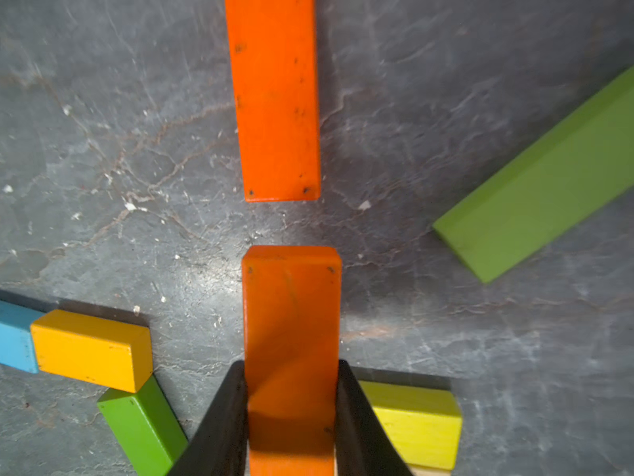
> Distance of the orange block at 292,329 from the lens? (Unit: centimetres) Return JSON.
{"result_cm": 8.7}
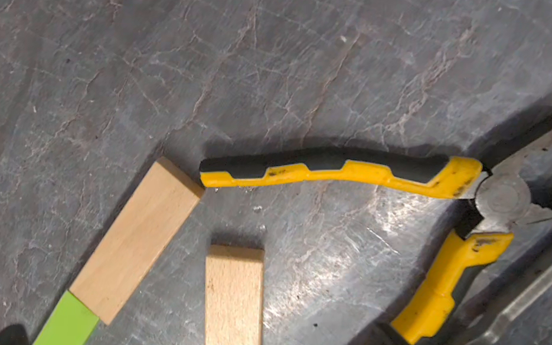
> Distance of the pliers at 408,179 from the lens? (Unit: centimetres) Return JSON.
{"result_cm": 19.2}
